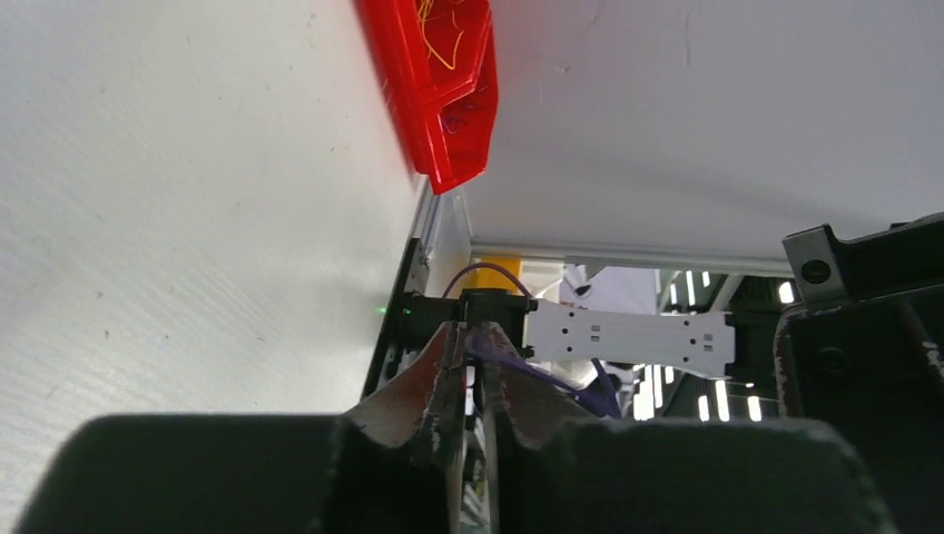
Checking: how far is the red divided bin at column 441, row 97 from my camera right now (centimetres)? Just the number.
47.5
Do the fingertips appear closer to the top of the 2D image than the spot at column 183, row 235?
no
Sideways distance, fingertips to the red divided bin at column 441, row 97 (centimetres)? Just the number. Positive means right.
-3.7
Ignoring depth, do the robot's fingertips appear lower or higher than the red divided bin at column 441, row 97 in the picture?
lower
